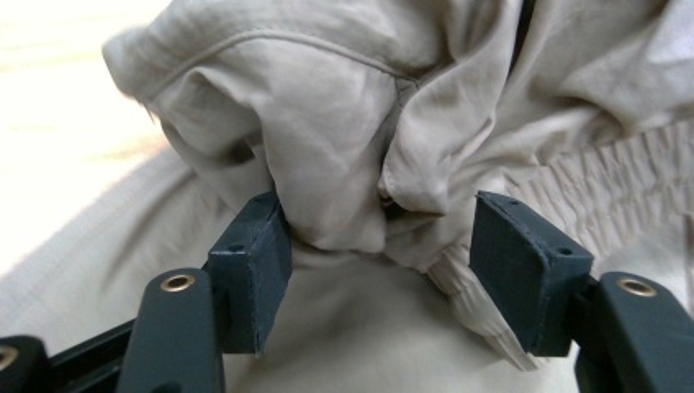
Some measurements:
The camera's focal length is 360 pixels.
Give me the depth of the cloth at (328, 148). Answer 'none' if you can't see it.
3.2 inches.
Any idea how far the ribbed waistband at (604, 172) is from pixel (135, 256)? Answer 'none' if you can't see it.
7.1 inches.
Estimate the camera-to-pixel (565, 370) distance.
4.6 inches.
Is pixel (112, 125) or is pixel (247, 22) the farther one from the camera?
Pixel (112, 125).
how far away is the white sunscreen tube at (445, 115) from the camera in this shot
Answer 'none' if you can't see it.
none
